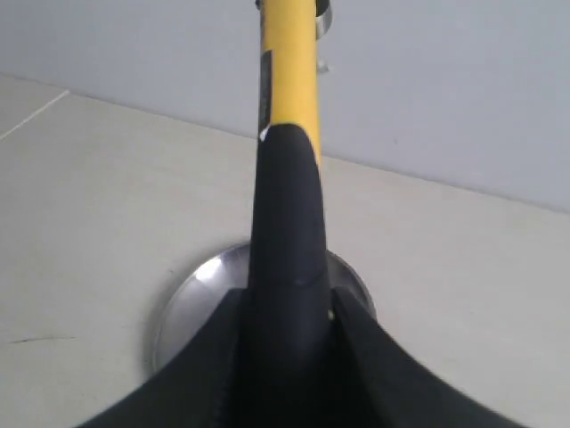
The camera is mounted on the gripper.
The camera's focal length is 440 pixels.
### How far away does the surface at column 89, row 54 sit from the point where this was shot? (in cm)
70.4 cm

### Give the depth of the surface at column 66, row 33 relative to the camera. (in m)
0.695 m

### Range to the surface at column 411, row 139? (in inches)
19.6 in

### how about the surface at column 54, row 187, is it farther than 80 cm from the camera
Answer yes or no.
no

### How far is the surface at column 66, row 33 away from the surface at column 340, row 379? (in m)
0.758 m

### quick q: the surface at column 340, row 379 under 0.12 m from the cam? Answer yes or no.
yes

